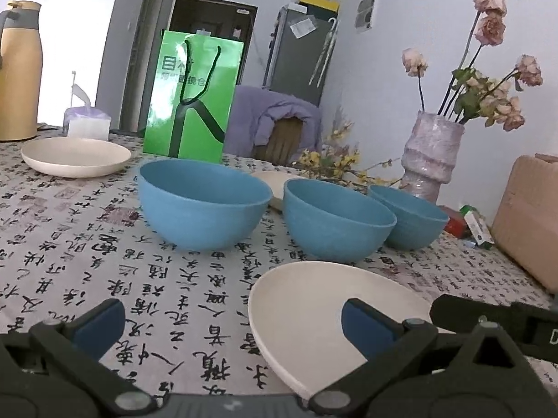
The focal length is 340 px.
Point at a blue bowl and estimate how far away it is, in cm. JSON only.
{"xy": [200, 205], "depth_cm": 31.6}
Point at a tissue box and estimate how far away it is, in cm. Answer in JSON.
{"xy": [84, 123], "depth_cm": 71.9}
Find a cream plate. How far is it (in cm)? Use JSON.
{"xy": [61, 155], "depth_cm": 59.3}
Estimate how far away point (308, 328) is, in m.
0.284
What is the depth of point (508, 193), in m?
0.636
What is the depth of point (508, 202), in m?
0.629
